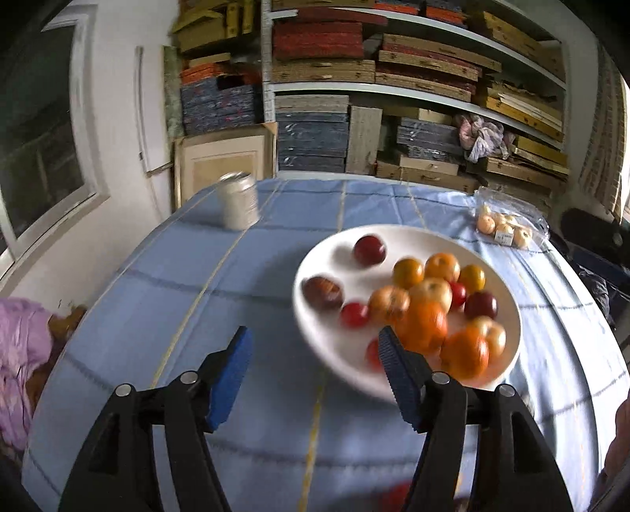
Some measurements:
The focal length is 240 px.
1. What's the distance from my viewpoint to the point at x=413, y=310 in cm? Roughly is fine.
The depth is 19 centimetres.
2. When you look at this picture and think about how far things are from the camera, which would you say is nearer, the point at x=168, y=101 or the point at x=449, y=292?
Looks like the point at x=449, y=292.
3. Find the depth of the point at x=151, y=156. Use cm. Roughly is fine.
Depth: 106 centimetres.
